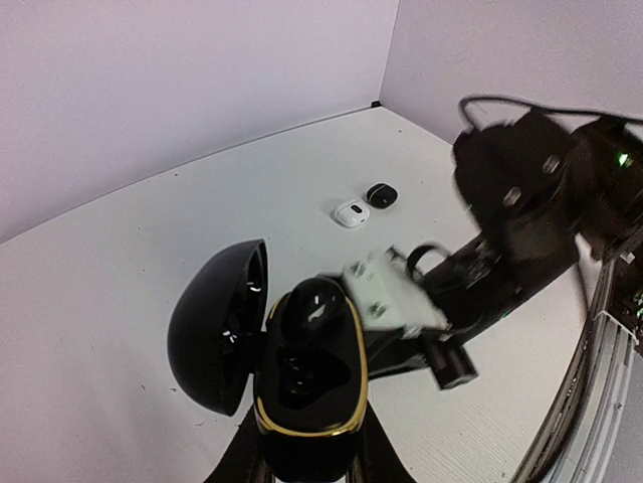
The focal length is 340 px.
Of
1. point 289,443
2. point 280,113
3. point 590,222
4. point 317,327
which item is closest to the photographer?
point 289,443

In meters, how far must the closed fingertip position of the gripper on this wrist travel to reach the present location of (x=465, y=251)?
0.156

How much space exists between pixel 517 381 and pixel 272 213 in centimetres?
42.9

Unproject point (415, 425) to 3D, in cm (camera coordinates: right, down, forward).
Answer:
(10.9, 20.1, 31.4)

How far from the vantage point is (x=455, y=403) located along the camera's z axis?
0.334 m

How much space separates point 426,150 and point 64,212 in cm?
76.8

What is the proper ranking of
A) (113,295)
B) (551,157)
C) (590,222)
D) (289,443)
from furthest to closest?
1. (113,295)
2. (590,222)
3. (551,157)
4. (289,443)

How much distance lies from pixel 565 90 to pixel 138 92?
846mm

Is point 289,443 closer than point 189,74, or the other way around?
point 289,443

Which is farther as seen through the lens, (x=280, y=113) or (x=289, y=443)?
(x=280, y=113)

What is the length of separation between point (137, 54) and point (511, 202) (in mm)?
552

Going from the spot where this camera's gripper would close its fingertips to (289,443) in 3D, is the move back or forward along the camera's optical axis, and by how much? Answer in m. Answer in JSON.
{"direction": "back", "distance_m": 0.032}

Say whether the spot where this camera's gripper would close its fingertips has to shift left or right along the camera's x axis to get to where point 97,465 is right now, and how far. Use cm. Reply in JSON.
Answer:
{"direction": "left", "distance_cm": 21.2}

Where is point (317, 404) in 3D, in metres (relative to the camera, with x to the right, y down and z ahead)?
(0.001, 0.036, 0.067)

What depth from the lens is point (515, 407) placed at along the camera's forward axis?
0.328 m

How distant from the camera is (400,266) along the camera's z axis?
0.712 ft

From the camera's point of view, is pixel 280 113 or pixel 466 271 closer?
pixel 466 271

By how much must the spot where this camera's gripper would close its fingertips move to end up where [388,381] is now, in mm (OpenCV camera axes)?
(85, 109, 258)

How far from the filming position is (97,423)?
0.892 feet

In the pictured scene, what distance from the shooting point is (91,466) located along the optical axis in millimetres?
237

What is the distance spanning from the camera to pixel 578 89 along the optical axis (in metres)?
0.533

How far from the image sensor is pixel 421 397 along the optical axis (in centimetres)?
33.9

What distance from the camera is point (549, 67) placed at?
562 mm

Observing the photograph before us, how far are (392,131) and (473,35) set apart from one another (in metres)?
0.321

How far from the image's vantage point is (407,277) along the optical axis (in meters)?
0.209

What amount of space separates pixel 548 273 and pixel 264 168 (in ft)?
1.719

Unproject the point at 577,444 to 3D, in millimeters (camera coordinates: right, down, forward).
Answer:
(325, 255, 276)
